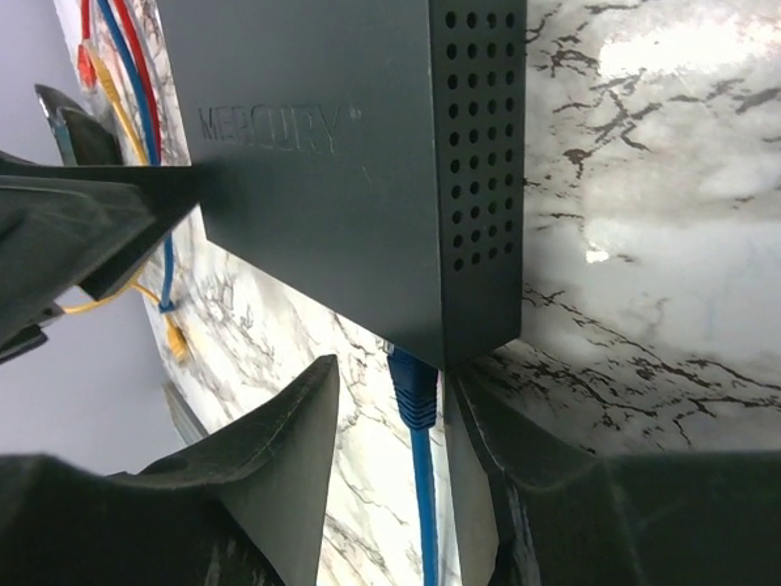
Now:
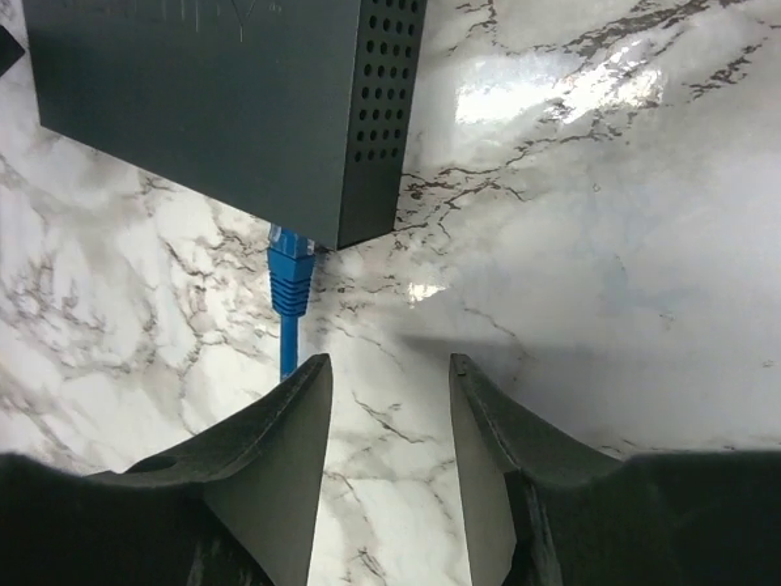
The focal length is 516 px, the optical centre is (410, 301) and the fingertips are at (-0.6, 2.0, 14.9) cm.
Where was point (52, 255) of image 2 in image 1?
[233, 278]
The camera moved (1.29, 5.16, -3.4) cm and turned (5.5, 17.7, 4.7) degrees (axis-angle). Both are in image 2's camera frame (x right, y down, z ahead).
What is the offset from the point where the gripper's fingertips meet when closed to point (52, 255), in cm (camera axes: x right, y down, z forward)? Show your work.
Match in image 1: (233, 278)
Lens distortion: small
Corrected for the turn = (233, 278) rotated by (-5.5, -17.7, -4.7) degrees = (26, 353)
Shift in y = 353 - 255 = 98 px
Pixels from centre = 353 - 301 = 52 px
Depth = (focal length * move down - pixels from centre * move ahead) / shift = (516 * 5.16 - 52 * (-3.4)) / 98 = (2662.56 - (-176.8)) / 98 = 2839.36 / 98 = 29.0 cm
Right of the camera: about -20.4 cm
Down from the camera: about -2.6 cm
Offset = (right, down, depth) - fingertips = (-20.4, -2.6, 29.0) - (-0.6, 2.0, 14.9) = (-19.8, -4.6, 14.1) cm
Between the fingers? no
